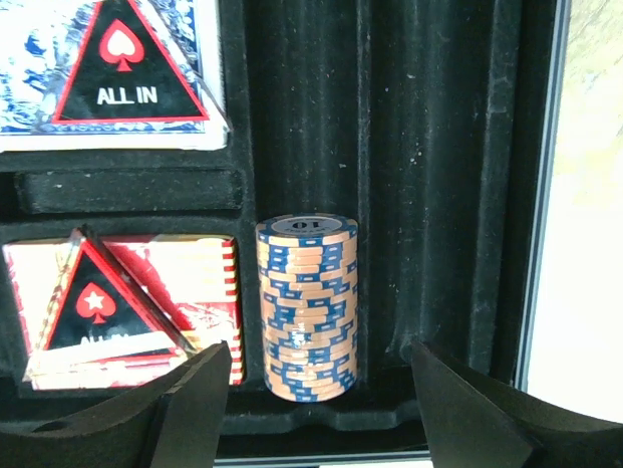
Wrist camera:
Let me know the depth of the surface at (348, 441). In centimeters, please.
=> Roughly 17.8 centimetres from the viewpoint.
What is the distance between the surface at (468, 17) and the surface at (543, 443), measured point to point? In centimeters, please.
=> Around 15.2 centimetres, point to point.
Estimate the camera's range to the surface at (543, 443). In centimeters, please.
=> 5.9 centimetres.
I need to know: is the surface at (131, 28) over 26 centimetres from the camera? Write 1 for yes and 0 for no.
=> 0
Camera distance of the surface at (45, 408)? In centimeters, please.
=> The depth is 19.0 centimetres.
